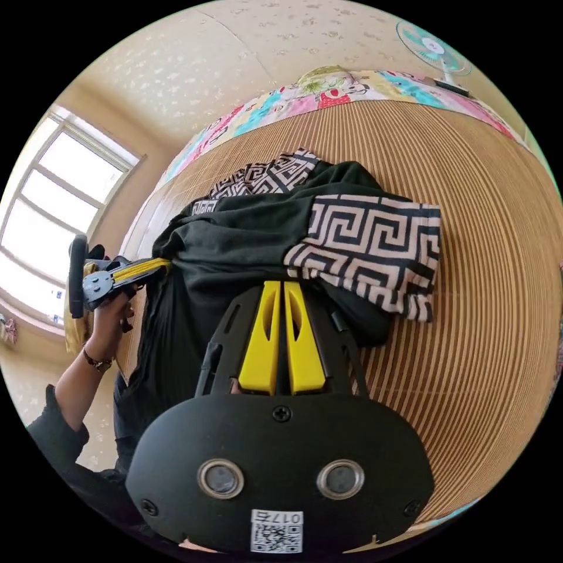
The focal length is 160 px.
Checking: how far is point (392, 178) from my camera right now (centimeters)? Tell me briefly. About 16.7 centimetres.
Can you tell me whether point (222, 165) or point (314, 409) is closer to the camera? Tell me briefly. Point (314, 409).
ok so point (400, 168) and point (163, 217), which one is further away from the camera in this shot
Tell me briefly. point (163, 217)
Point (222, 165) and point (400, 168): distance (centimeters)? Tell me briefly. Somewhere around 47.0 centimetres.
